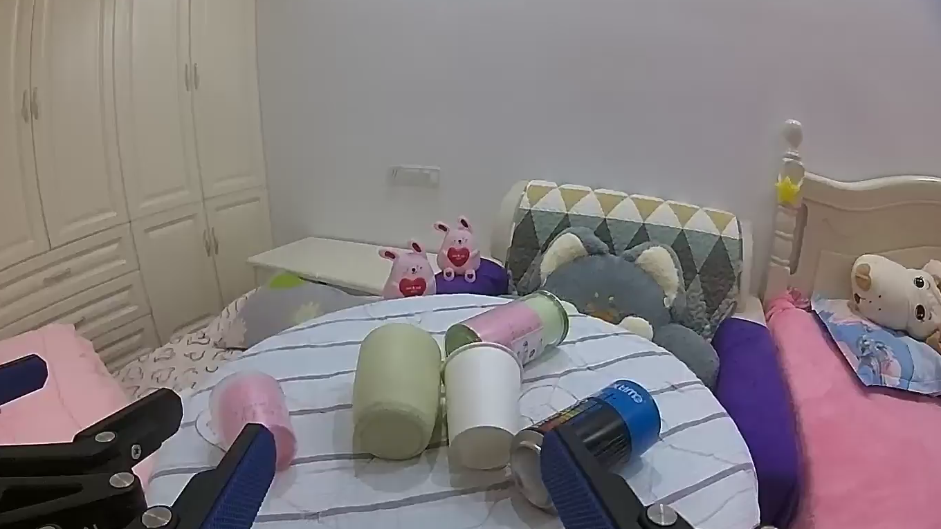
In the camera's image, would moving the pink cup @ (246, 397) straight to the left head it toward the white paper cup @ (481, 373)? Answer in JSON. Answer: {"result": "no"}
Suppose the frame were flipped horizontally; would the green cup @ (396, 391) then be rightward of the pink cup @ (246, 397)? Answer in JSON. Answer: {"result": "no"}
